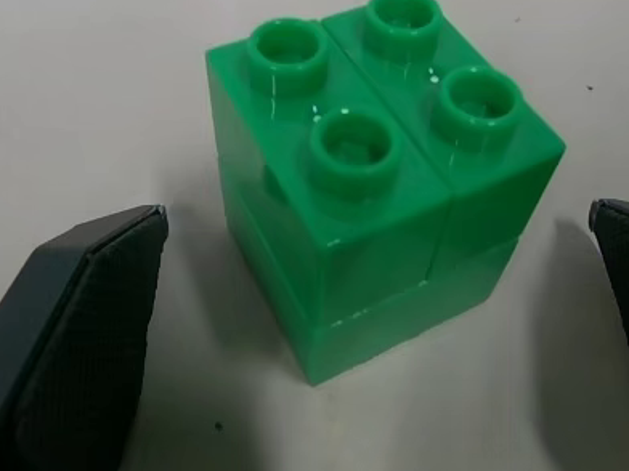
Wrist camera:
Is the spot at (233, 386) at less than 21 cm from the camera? Yep
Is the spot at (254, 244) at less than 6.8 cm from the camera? Nope
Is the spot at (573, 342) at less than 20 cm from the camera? Yep
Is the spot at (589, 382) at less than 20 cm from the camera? Yep
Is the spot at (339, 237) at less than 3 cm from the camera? Nope
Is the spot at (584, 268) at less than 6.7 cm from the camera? Nope
